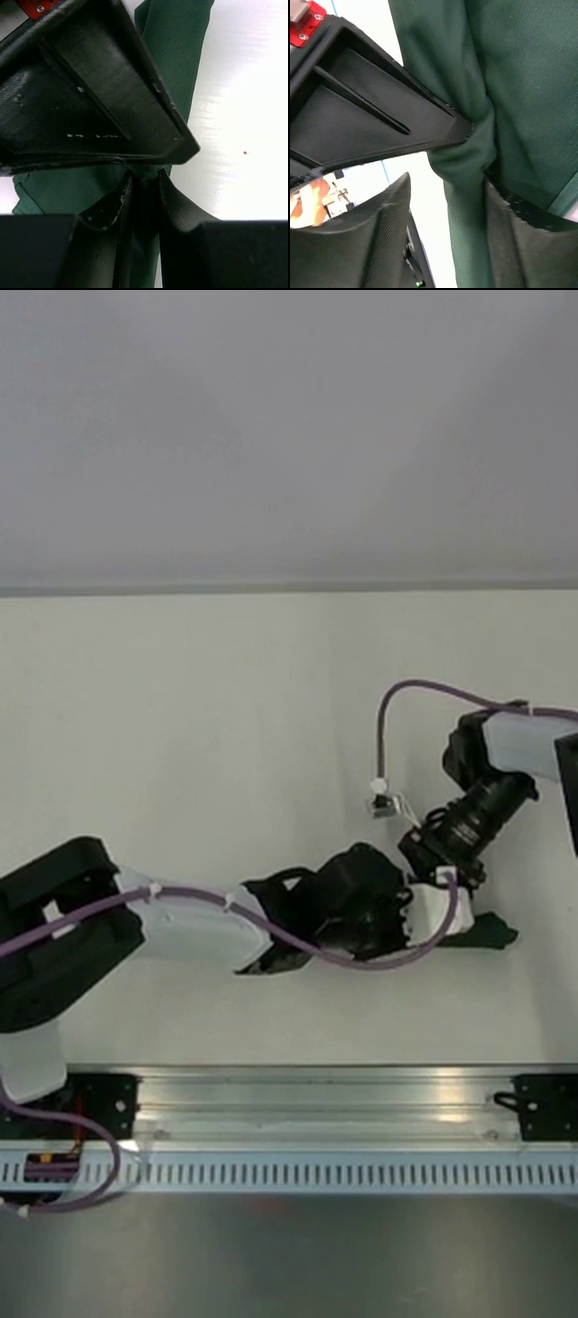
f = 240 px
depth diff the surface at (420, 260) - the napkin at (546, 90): 0.22 m.
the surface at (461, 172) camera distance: 0.13 m.
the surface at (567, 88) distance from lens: 0.09 m.
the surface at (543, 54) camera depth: 0.09 m.
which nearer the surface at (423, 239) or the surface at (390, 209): The surface at (390, 209).
